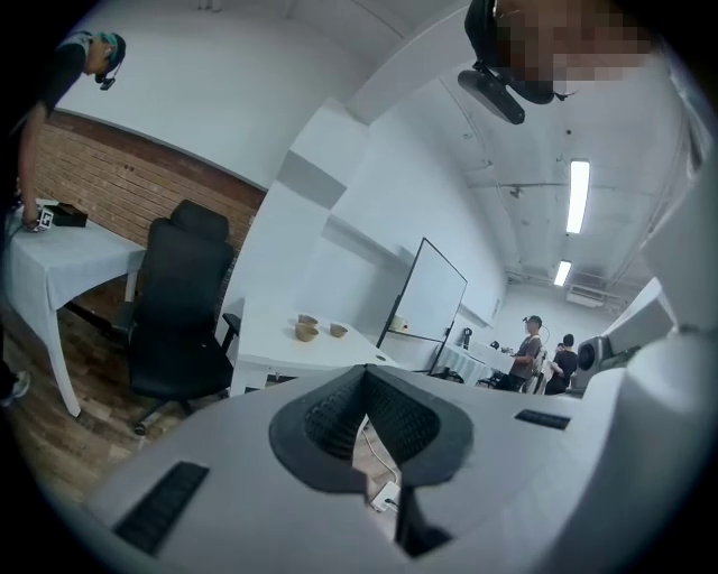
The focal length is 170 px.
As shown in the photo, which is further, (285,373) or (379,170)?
(379,170)

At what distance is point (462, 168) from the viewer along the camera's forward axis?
5.917 ft

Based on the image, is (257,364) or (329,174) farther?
(329,174)

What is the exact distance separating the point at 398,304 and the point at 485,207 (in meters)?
2.376

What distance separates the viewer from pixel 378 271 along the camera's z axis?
1610 millimetres

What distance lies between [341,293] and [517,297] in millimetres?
5057

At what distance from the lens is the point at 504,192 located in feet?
5.595

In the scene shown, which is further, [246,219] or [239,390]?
[246,219]

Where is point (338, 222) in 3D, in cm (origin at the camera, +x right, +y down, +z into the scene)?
(-17.2, -47.2, 125.8)

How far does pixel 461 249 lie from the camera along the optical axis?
83.64 inches

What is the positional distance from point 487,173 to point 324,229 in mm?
2158

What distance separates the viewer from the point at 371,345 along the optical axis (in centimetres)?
105.5

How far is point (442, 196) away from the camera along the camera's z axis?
1.716 meters

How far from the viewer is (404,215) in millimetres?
1461

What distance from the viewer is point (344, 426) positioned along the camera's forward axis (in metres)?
0.077

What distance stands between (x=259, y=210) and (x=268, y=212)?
54mm

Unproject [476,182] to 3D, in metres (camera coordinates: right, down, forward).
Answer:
(1.604, -1.406, 1.864)

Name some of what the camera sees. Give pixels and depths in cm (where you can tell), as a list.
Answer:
- distant white table (282,358): 51.2 cm
- black office chair (181,304)
- whiteboard (432,295): 163.9 cm
